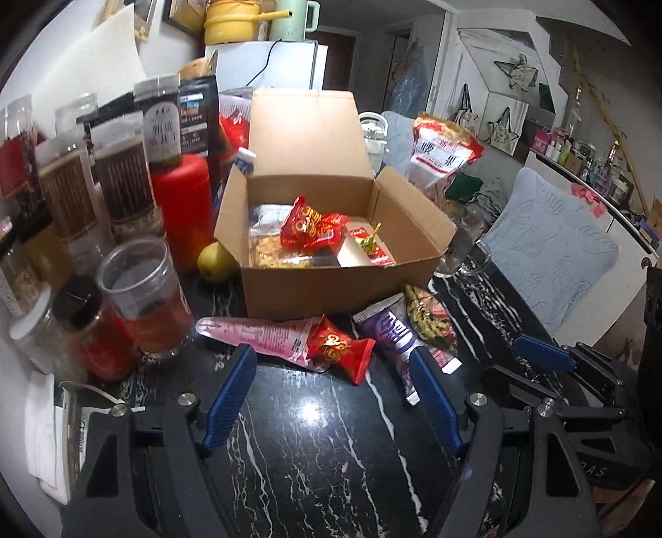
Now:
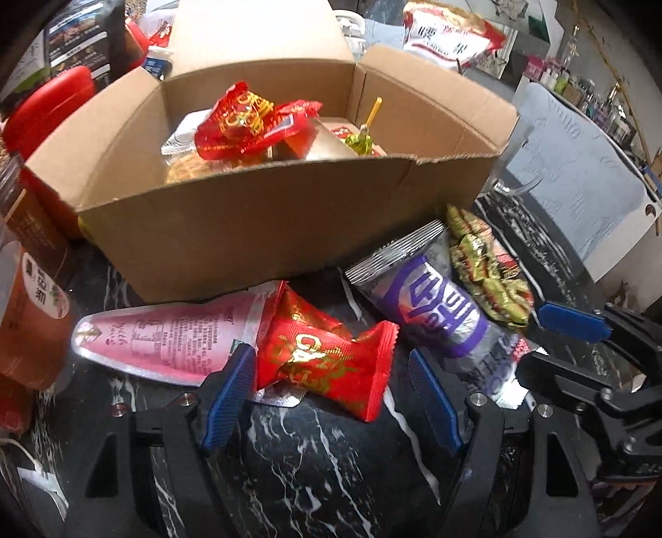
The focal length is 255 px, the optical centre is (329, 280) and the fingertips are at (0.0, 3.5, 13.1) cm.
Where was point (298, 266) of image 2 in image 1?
[329, 311]
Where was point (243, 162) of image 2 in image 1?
[303, 251]
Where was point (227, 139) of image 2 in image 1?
[296, 238]
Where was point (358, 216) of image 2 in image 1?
[360, 289]
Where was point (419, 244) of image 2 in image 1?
[389, 303]
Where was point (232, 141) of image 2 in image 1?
[299, 239]
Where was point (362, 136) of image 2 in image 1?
[371, 240]
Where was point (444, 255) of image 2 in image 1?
[401, 309]
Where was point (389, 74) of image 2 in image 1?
[392, 194]
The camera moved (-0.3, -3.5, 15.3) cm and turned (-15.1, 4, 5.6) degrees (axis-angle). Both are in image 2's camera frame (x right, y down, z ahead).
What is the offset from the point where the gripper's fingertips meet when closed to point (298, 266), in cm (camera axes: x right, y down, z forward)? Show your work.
In image 1: (329, 311)
Lens distortion: small
Without the rotation = (329, 311) rotated by (15.1, -4, -5.6) degrees = (311, 244)
Shift in y = 244 - 266 = -22 px
Pixels from centre = 244 - 280 = -36 px
Depth = (focal length * move down - pixels from centre * move ahead) / shift = (255 * (-3.5) - (-36) * 15.3) / (-22) = (-892.5 - (-550.8)) / (-22) = -341.7 / (-22) = 15.5 cm
Right of the camera = (x - centre x) * depth / focal length = (298 - 329) * 15.5 / 255 = -1.9 cm
Down from the camera = (y - centre y) * depth / focal length = (266 - 280) * 15.5 / 255 = -0.9 cm
Offset = (right, down, depth) - fingertips = (-1.9, -0.9, 15.5) - (0.0, 3.5, 13.1) = (-1.9, -4.4, 2.4) cm
Would the fingertips close on that exact spot? no
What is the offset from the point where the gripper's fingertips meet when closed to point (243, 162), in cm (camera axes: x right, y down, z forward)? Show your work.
In image 1: (303, 251)
Lens distortion: too large to triangulate
Depth: about 16.4 cm
Right of the camera: about -6.3 cm
Down from the camera: about -8.6 cm
Offset = (right, down, depth) - fingertips = (-6.3, -8.6, 16.4) - (0.0, 3.5, 13.1) = (-6.3, -12.1, 3.3) cm
Would the fingertips close on that exact spot? no
